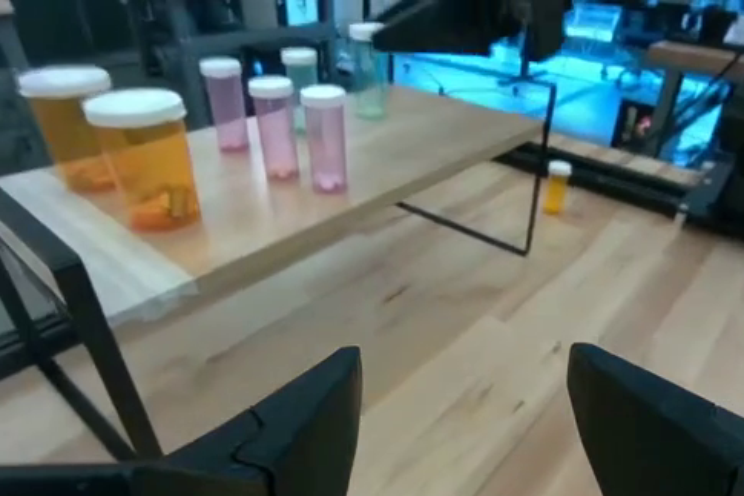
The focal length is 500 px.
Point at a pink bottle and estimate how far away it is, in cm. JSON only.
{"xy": [269, 89], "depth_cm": 30.3}
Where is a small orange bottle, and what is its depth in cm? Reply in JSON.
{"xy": [559, 168], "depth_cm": 59.8}
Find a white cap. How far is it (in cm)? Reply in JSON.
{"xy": [132, 108], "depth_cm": 24.2}
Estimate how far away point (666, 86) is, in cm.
176.9
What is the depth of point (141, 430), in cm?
24.3
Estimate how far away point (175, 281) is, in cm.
23.5
